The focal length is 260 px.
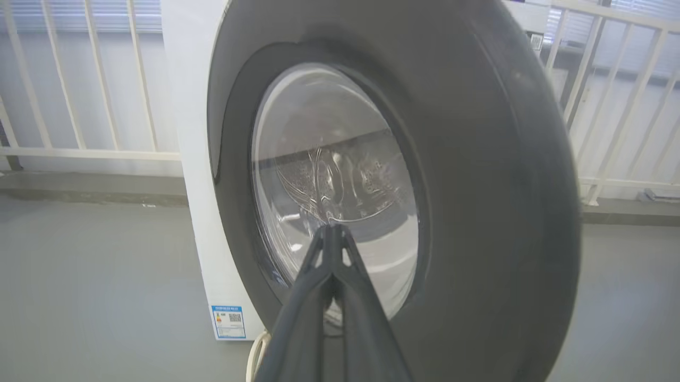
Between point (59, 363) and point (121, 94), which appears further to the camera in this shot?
point (121, 94)

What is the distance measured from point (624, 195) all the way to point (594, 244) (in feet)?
1.646

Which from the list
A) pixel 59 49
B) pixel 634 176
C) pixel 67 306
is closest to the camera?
pixel 67 306

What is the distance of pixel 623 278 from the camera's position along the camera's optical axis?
94.0 centimetres

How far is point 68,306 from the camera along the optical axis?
0.674 m

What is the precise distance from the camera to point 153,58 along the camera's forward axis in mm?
1036

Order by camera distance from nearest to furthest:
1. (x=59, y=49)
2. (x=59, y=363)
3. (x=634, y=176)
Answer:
(x=59, y=363) → (x=59, y=49) → (x=634, y=176)

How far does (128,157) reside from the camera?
1.178 metres

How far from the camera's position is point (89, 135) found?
44.37 inches

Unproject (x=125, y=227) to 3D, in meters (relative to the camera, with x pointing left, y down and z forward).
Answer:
(0.867, 0.176, 1.046)

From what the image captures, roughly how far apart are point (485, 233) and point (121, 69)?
1.415 m

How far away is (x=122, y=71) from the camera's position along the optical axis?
3.426 feet

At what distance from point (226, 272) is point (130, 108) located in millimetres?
1014

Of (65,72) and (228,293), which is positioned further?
(65,72)

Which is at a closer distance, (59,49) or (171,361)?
(171,361)

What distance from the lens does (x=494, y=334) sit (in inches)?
5.50

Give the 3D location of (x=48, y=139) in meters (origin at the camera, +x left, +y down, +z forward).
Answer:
(1.306, -0.203, 1.114)

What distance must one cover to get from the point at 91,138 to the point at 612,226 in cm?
260.2

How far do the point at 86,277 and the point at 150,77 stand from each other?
2.582 ft

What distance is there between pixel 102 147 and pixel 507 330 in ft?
5.122

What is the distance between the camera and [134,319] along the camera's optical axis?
2.172ft

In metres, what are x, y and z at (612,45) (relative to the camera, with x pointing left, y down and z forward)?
(-1.209, -0.618, 1.083)

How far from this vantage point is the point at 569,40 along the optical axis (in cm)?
108.5
